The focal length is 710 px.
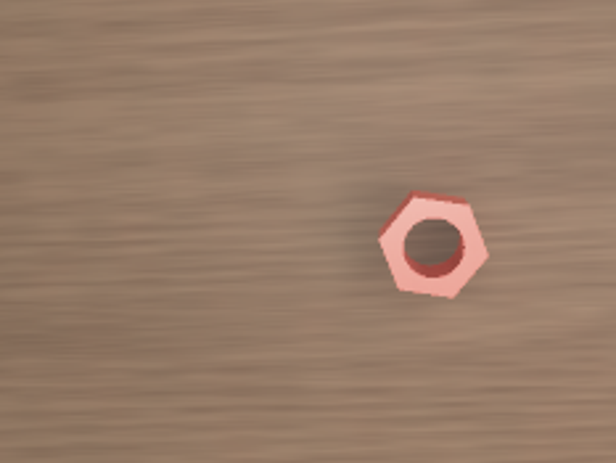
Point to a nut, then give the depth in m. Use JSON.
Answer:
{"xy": [432, 273], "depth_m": 0.244}

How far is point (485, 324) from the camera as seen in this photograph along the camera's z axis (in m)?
0.257

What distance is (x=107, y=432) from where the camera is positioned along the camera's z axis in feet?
0.926

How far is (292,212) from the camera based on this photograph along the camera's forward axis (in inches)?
10.10

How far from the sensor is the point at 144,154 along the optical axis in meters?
0.258

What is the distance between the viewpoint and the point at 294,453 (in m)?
0.276

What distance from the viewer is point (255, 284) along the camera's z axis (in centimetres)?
26.4

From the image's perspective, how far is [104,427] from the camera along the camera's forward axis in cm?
28.2

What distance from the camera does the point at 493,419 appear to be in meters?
0.264
